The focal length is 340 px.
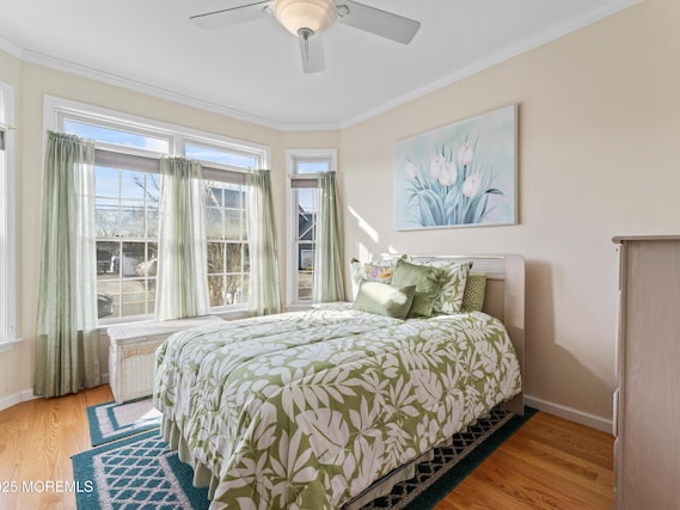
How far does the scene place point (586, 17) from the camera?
2.14 meters

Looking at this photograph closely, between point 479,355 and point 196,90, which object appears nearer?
point 479,355

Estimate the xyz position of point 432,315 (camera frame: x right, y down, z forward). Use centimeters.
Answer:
(67, 44, 241)

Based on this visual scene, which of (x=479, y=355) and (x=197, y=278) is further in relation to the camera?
(x=197, y=278)

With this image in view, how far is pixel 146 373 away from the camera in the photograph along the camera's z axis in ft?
9.24

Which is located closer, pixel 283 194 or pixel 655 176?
pixel 655 176

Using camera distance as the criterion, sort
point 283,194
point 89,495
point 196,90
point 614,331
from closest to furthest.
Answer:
point 89,495, point 614,331, point 196,90, point 283,194

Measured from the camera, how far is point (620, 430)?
1308 mm

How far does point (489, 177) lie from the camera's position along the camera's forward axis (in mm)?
2662

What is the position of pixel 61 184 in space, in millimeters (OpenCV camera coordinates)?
(-2219, -564, 2830)

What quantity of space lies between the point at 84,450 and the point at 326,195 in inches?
119

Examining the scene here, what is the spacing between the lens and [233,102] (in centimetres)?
360

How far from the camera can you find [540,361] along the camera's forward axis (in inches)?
95.8

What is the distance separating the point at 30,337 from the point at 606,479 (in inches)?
156

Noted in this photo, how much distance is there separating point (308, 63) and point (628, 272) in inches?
77.5

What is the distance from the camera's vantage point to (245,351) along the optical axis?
1.58m

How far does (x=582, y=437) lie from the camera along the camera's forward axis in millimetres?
2058

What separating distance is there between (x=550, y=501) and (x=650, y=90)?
7.62 feet

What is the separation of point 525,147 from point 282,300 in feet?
9.85

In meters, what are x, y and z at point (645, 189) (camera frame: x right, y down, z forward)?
(1.83, -0.39, 1.94)

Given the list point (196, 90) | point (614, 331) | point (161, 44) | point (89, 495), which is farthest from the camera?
point (196, 90)

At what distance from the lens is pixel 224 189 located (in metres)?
3.82

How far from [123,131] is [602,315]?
4.13 metres
